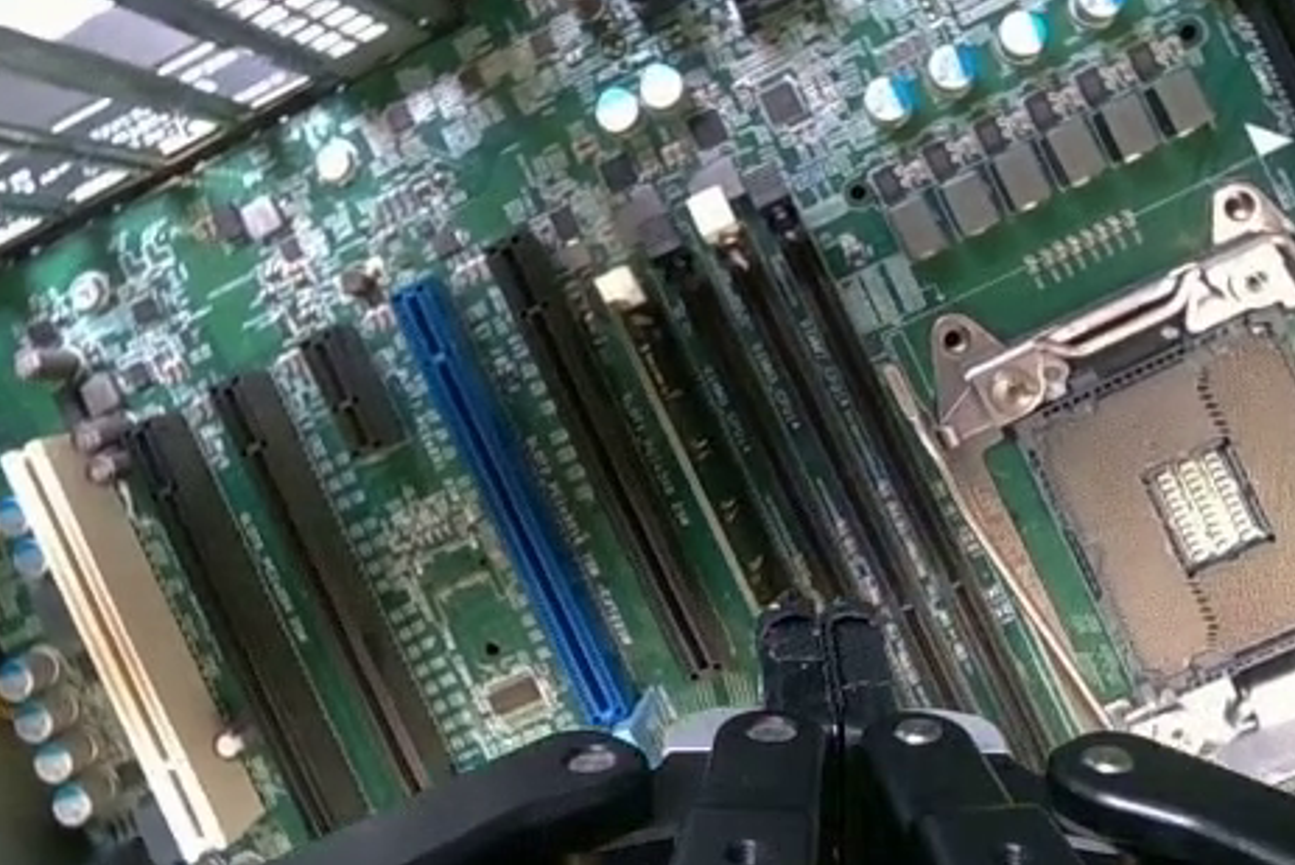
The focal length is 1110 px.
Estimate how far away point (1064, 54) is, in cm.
20.1
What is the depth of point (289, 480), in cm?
21.1
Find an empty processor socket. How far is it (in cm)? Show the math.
Location: (1209, 494)
Edges: (1141, 365), (1275, 648)
Size in the image = √((1275 - 1141)² + (648 - 365)²) = 313 px
Actual size ≈ 5.7 cm
Depth = focal length × actual size / size in the image = 1110 × 5.7 / 313 = 20.2 cm
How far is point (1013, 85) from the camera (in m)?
0.202
